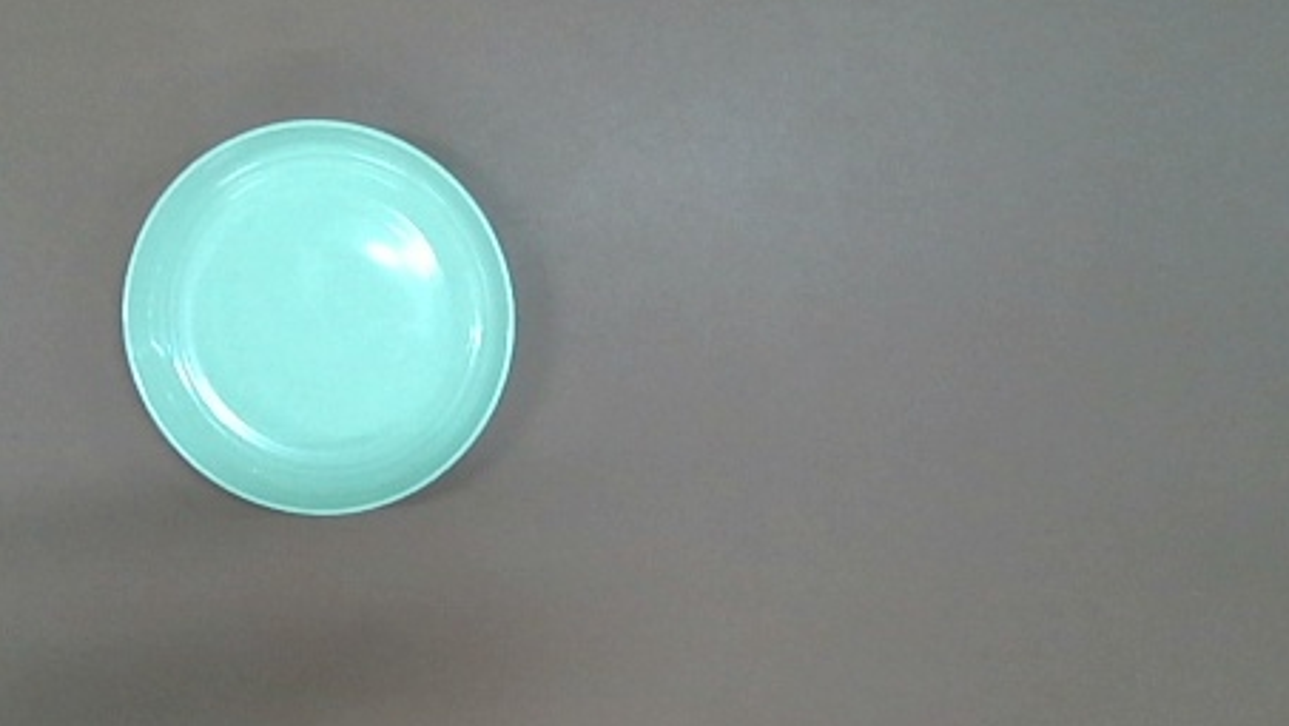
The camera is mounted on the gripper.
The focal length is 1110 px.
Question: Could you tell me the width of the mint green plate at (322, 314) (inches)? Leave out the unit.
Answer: 7.9

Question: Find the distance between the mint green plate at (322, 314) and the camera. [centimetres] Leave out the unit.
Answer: 57.8

